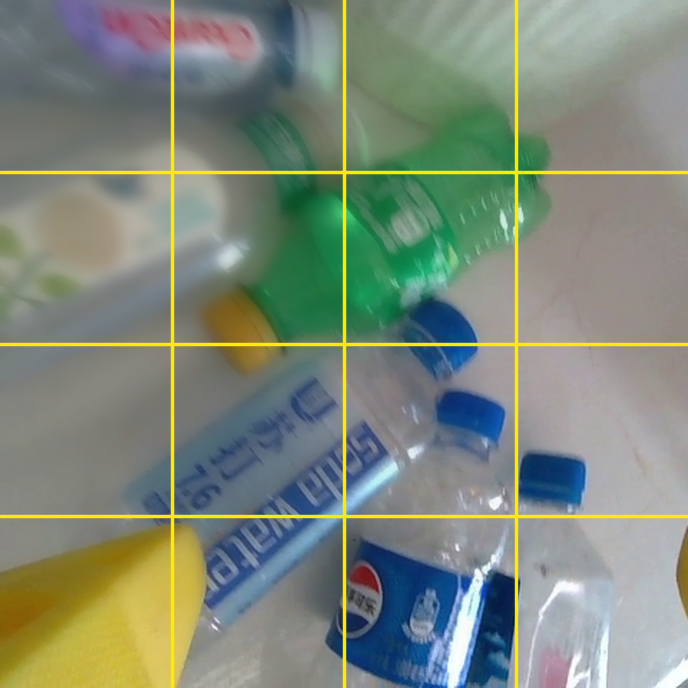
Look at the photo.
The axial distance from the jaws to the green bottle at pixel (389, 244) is 131 millimetres.
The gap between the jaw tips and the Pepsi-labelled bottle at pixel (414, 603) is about 123 millimetres.
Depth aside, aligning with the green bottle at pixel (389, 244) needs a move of 18 millimetres left and 16 millimetres up.
